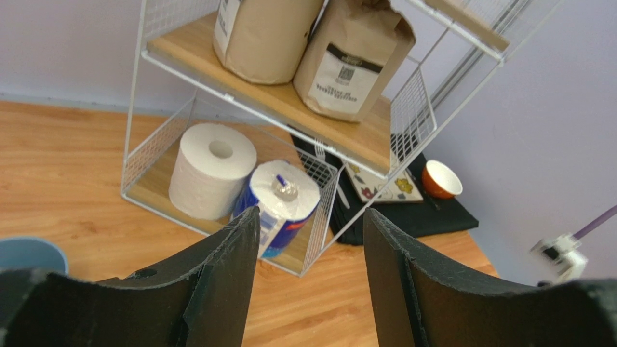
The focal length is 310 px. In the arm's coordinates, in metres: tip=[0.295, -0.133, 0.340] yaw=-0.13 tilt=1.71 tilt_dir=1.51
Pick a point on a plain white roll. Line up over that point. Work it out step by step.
Plain white roll: pixel (217, 153)
Going straight down, the gripper lands: below the picture
Offset right in the picture ≈ -0.059 m
Offset up in the picture ≈ 0.271 m
Picture right, in the arm's axes = (cos(yaw), sin(yaw)) = (cos(-0.13), sin(-0.13)) = (0.992, -0.130)
Picture up, in the arm's axes = (-sin(yaw), cos(yaw)) = (0.130, 0.992)
Move = offset right · picture right + offset up · picture up = -0.059 · (0.992, -0.130) + 0.271 · (0.130, 0.992) = (-0.023, 0.277) m
New position = tip + move = (0.295, -0.133) + (-0.023, 0.277) = (0.272, 0.144) m
Length of the move = √((-0.023)² + 0.277²) = 0.278 m
Lined up to begin with (within 0.02 m)? 0.278 ≥ 0.02, so no
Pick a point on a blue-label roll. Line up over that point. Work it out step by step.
Blue-label roll: pixel (281, 189)
Going straight down, the gripper lands: below the picture
Offset right in the picture ≈ 0.039 m
Offset up in the picture ≈ 0.216 m
Picture right, in the arm's axes = (cos(yaw), sin(yaw)) = (cos(-0.13), sin(-0.13)) = (0.992, -0.130)
Picture up, in the arm's axes = (-sin(yaw), cos(yaw)) = (0.130, 0.992)
Move = offset right · picture right + offset up · picture up = 0.039 · (0.992, -0.130) + 0.216 · (0.130, 0.992) = (0.067, 0.209) m
New position = tip + move = (0.295, -0.133) + (0.067, 0.209) = (0.362, 0.076) m
Length of the move = √(0.067² + 0.209²) = 0.219 m
Lined up to begin with (within 0.02 m)? 0.219 ≥ 0.02, so no
